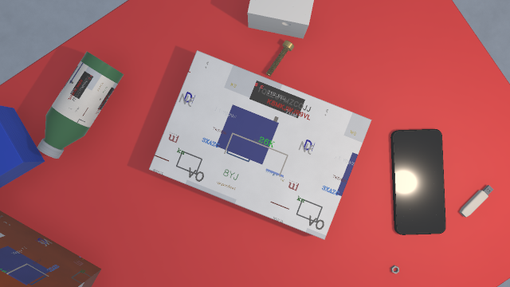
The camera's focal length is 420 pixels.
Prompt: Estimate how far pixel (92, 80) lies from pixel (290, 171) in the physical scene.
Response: ~28.0 centimeters

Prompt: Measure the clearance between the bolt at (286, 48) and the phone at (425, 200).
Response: ~18.1 centimeters

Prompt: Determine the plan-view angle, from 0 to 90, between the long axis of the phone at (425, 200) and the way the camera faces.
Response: ~2°

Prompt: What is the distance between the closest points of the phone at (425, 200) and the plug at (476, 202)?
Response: ~2.1 centimeters

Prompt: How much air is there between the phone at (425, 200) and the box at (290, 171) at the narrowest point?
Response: ~4.1 centimeters

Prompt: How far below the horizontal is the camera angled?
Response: ~89°

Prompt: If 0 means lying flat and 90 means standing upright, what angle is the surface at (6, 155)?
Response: ~0°

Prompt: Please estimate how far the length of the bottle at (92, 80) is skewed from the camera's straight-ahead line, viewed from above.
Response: ~32°

